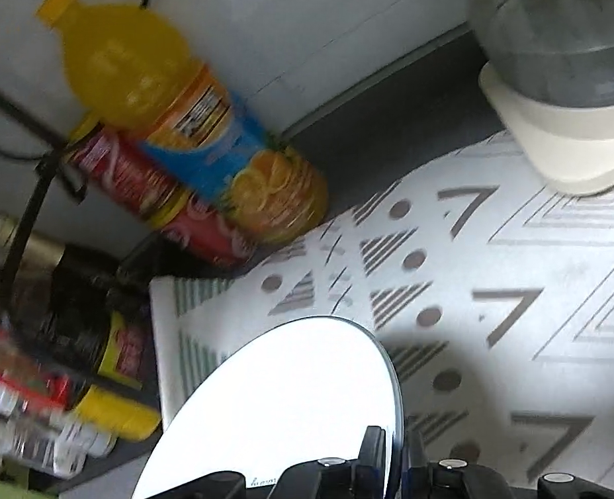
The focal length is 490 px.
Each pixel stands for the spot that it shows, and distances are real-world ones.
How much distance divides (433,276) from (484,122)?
0.434 ft

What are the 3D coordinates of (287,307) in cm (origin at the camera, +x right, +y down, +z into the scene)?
(-1.6, 4.5, 38.7)

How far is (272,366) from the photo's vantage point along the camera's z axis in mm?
205

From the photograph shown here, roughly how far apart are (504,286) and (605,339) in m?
0.072

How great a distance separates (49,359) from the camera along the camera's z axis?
297 mm

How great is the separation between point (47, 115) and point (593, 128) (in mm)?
426

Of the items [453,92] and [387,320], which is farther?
[453,92]

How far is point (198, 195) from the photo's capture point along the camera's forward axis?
0.385 meters

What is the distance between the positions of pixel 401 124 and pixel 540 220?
0.532ft

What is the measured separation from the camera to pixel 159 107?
0.318m

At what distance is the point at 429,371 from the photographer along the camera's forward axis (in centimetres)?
28.0

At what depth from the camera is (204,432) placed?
210mm

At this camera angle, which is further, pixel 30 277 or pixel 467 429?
pixel 30 277

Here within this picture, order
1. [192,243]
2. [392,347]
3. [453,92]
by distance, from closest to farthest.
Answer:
[392,347] → [453,92] → [192,243]

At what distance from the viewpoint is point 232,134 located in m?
0.349

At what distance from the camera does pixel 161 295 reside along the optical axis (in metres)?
0.397

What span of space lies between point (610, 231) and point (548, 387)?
101mm

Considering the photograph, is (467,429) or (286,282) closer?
(467,429)

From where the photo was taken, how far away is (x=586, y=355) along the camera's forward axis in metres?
0.222

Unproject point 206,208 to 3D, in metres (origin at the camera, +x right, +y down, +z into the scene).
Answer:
(-0.087, -0.037, 0.420)

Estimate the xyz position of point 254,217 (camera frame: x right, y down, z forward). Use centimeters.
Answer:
(-4.2, -2.6, 39.3)

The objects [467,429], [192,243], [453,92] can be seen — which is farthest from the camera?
[192,243]

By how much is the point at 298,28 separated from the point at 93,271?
270 mm
